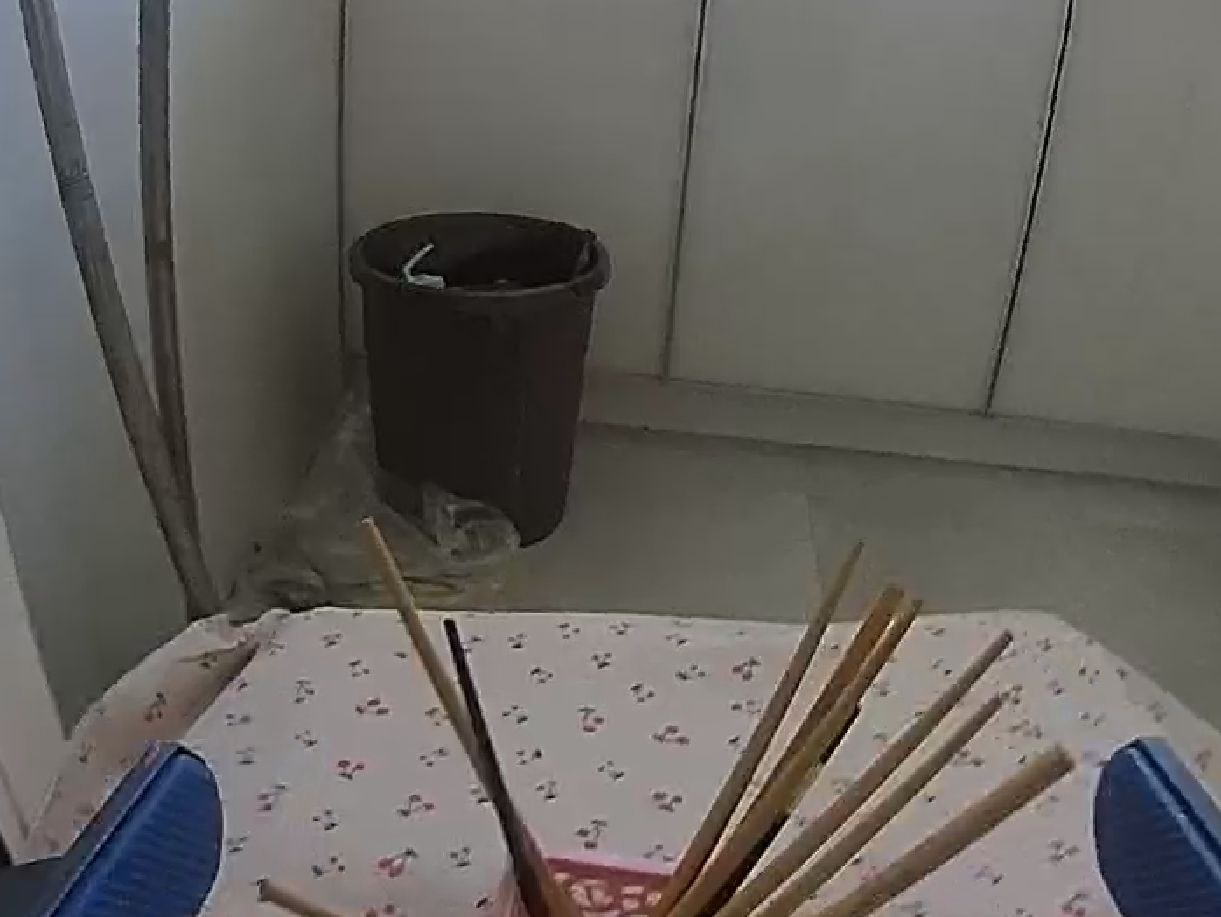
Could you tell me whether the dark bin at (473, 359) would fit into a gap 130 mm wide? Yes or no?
No
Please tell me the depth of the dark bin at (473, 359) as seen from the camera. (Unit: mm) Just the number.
986
